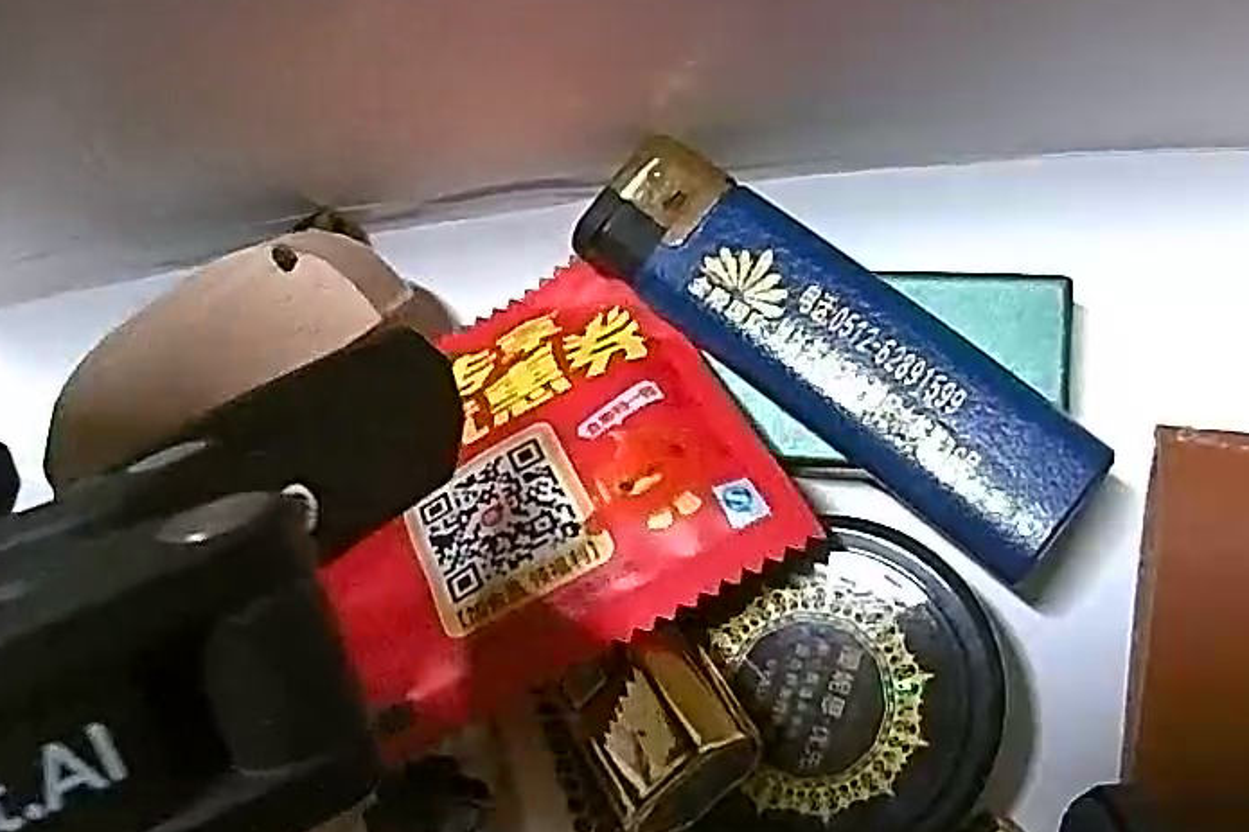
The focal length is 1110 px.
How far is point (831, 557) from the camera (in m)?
0.140
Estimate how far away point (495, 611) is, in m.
0.136
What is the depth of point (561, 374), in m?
0.156
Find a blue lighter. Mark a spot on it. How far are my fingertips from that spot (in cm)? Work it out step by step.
Where the fingertips would meet: at (658, 797), depth ~ 12.9 cm
Blue lighter: at (904, 396), depth ~ 13.8 cm
Forward = object depth - fingertip depth = 13.8 - 12.9 = 0.9 cm
Right of the fingertips ~ 3.1 cm
Down from the fingertips ~ -4.9 cm
Straight-line distance = sqrt(forward**2 + right**2 + down**2) = sqrt(0.9**2 + 3.1**2 + (-4.9)**2) = 5.9 cm
